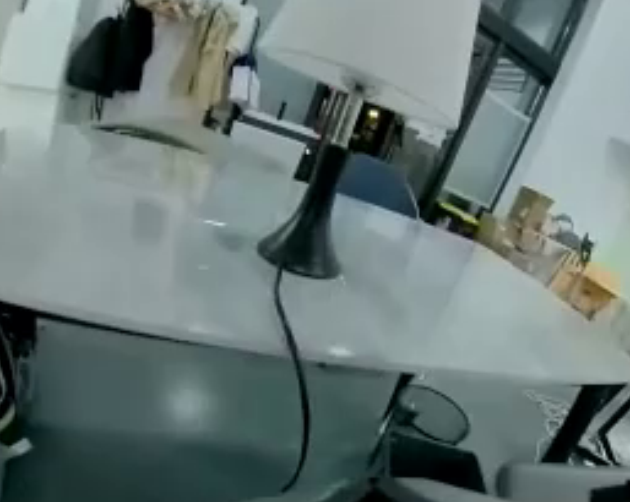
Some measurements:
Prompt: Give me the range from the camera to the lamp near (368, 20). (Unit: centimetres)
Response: ~27.3cm

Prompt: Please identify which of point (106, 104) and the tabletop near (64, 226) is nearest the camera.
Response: the tabletop near (64, 226)

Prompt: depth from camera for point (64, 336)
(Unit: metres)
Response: ~1.152m

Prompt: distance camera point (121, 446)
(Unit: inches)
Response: ~33.6in

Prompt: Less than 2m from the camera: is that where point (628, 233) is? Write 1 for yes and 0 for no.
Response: 0

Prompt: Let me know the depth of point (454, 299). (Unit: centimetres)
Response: ~48.5cm

